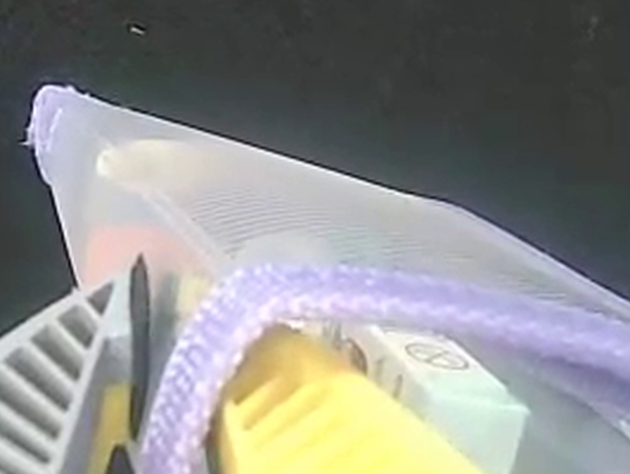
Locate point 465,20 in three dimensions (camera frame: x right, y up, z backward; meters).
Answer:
(0.047, 0.068, -0.334)

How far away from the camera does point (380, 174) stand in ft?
1.034

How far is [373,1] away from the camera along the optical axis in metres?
0.325

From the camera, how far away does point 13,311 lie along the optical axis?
27.4cm

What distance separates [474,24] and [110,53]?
116 millimetres

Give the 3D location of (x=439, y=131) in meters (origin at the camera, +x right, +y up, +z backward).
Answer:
(0.038, 0.032, -0.325)

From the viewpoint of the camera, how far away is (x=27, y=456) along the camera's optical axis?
9.9cm

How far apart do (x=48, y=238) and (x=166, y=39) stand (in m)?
0.066

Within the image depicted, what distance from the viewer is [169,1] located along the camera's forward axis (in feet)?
0.994

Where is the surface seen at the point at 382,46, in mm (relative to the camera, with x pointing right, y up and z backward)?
(21, 58, -323)

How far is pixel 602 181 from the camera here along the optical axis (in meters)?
0.340

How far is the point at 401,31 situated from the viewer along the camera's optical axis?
0.326m

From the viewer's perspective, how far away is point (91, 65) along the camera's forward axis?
291 millimetres

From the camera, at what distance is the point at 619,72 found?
34.9 centimetres
